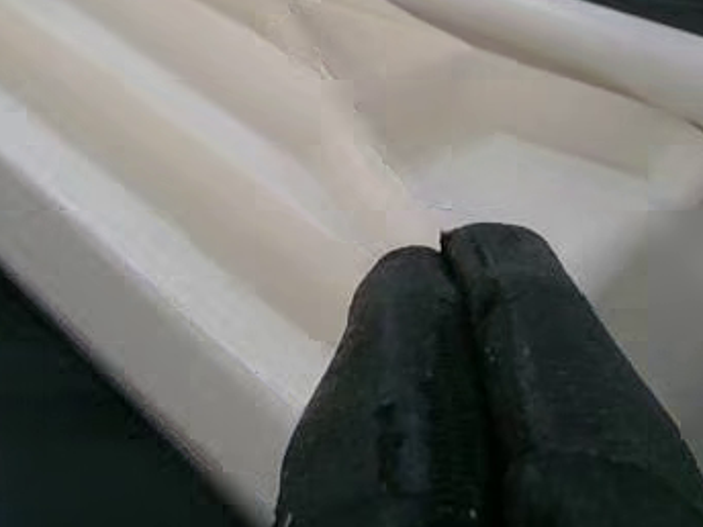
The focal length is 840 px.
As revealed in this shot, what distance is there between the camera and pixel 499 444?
66 millimetres

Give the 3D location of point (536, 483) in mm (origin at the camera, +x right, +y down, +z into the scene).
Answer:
(13, 15, 61)

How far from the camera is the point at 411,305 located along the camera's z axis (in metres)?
0.078

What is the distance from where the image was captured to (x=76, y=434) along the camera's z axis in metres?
0.208

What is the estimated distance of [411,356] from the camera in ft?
0.231

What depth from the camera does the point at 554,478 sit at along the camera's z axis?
60 mm

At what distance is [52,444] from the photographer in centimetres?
20.5

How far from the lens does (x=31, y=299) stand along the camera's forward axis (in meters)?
0.227

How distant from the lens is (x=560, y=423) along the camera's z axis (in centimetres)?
6.3

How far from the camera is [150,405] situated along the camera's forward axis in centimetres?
20.6
